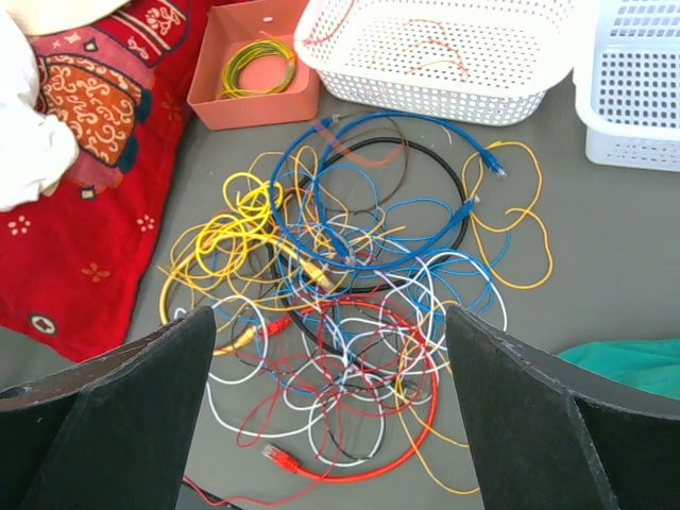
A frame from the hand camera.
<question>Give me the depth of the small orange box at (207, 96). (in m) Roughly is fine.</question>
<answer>The small orange box at (207, 96) sits about 0.64m away.</answer>
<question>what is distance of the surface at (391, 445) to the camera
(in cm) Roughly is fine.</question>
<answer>It's 42cm away.</answer>
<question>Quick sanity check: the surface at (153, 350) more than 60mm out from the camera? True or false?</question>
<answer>True</answer>
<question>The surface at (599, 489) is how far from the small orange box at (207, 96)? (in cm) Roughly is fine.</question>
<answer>~69cm</answer>
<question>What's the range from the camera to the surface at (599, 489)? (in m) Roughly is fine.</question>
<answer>Its depth is about 0.06m.</answer>
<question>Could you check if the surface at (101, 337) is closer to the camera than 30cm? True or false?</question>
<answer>False</answer>
